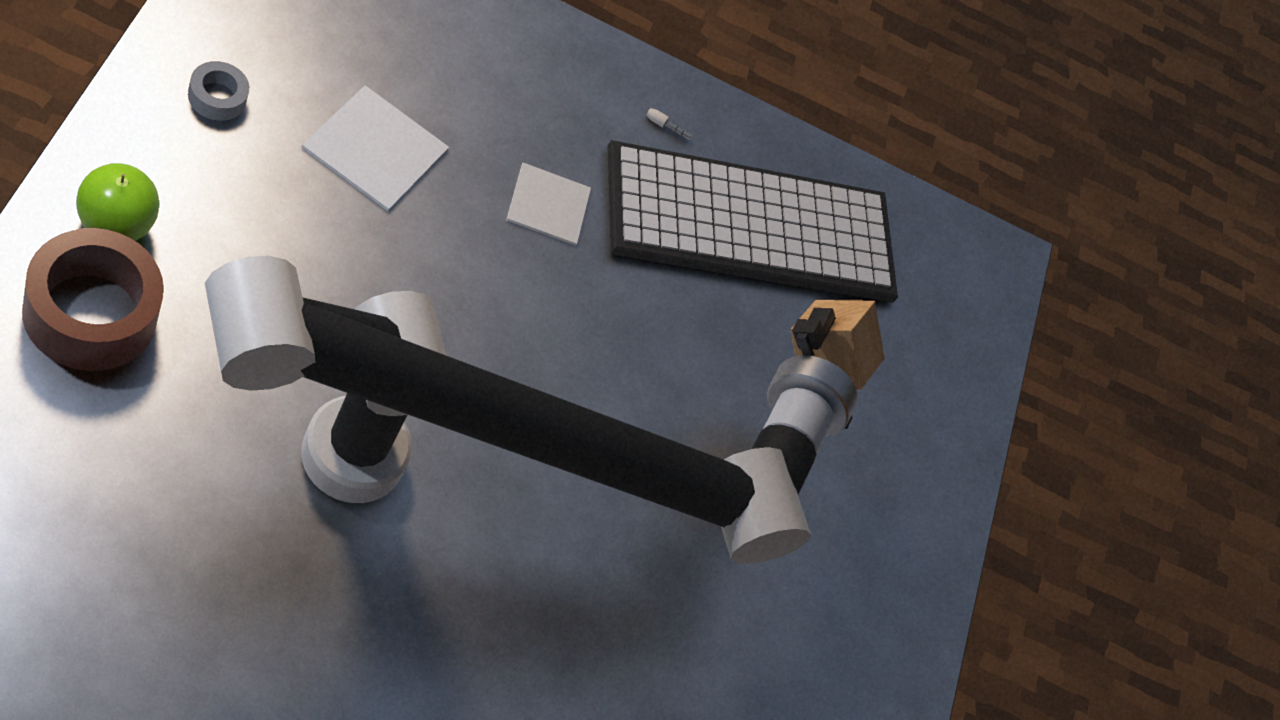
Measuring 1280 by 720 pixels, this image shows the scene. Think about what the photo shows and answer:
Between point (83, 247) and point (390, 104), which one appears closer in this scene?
point (83, 247)

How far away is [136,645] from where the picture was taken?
142.0 centimetres

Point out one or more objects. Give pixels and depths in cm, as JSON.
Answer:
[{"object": "keyboard", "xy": [749, 222], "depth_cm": 182.6}]

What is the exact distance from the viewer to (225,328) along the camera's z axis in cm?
129.1

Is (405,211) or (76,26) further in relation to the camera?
(76,26)

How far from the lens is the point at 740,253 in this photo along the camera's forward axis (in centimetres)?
179.9

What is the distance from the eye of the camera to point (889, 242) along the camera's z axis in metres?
1.877

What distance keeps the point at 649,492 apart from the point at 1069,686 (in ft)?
4.723

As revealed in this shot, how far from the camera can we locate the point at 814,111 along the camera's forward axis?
309.5 cm

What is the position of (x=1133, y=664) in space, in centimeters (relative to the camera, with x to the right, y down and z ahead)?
(73.6, 45.4, 274.6)

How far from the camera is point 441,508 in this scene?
156.8 centimetres

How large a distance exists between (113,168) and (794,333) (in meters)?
0.593

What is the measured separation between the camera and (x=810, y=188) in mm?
1873

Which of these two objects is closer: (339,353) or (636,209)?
(339,353)

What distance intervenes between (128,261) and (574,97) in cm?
51.2

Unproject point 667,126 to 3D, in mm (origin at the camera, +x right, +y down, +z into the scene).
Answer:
(28, -237, 1865)

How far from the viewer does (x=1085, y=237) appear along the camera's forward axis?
3.164 meters

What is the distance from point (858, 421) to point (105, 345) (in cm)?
70.3
